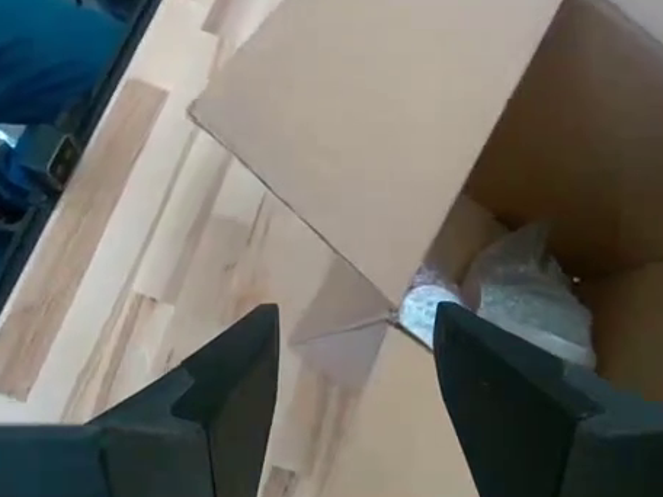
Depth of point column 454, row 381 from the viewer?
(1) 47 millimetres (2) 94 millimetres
(2) 94 millimetres

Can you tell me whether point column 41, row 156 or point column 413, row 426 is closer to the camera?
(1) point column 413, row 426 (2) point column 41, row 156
(2) point column 41, row 156

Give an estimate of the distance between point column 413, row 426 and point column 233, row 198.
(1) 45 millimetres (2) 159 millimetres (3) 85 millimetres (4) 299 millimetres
(4) 299 millimetres

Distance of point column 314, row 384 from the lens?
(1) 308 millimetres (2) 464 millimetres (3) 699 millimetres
(2) 464 millimetres

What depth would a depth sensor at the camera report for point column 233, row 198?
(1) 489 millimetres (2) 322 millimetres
(1) 489 millimetres

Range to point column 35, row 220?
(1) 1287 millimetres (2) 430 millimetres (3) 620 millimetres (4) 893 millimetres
(2) 430 millimetres

